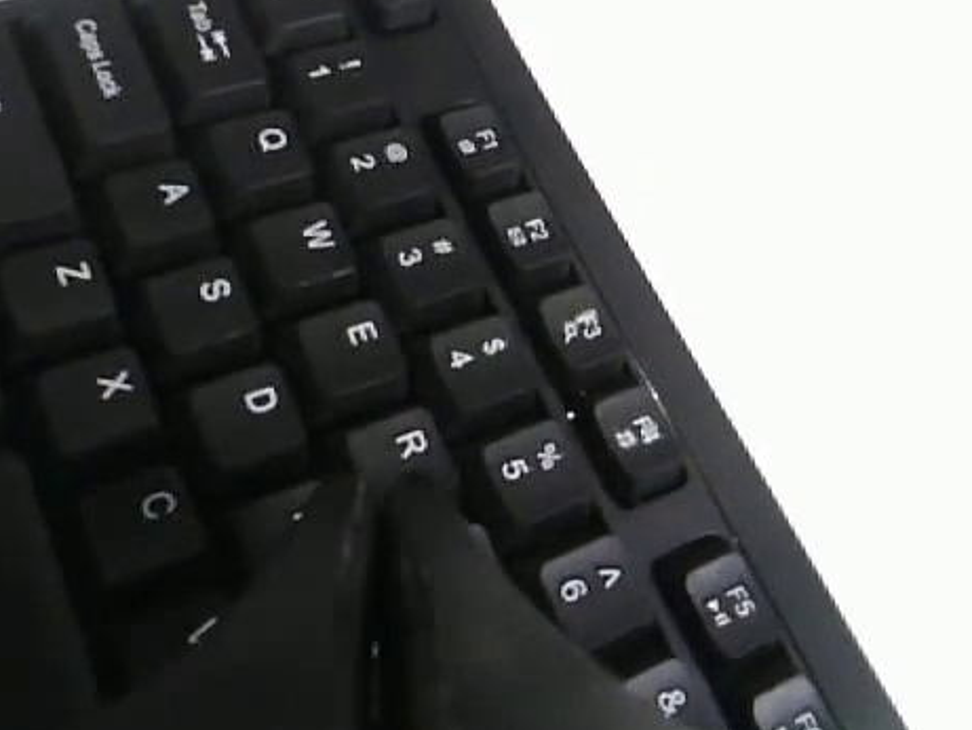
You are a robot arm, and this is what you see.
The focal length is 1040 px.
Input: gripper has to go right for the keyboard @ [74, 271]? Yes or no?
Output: No
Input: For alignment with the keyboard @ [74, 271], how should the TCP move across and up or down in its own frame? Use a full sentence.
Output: The gripper should go 4.5 cm to the left and 2.4 cm up.
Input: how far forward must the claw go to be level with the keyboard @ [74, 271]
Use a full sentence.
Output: The fingertips would come level with the keyboard @ [74, 271] after a forward move of 4.9 cm.
